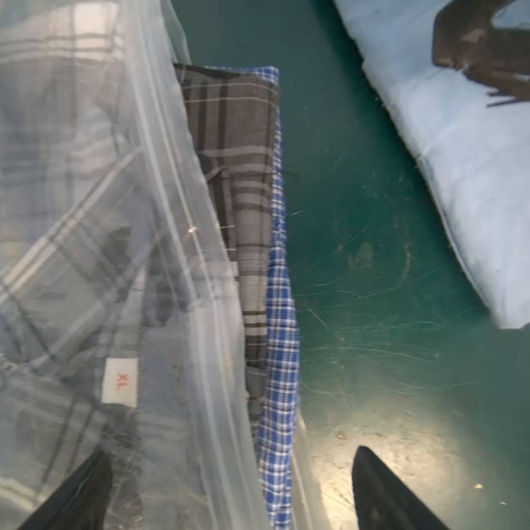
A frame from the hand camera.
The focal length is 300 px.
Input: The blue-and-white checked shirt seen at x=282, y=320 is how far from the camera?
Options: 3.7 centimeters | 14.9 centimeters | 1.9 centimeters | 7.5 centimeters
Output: 14.9 centimeters
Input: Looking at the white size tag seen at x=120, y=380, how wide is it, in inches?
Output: 0.6 inches
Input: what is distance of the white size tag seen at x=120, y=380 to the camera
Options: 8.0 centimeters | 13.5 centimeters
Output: 13.5 centimeters
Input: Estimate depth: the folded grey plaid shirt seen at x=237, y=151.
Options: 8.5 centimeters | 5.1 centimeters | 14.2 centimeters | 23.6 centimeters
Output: 14.2 centimeters
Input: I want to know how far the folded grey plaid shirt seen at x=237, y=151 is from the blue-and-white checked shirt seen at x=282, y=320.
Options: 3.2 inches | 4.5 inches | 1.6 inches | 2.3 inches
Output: 3.2 inches
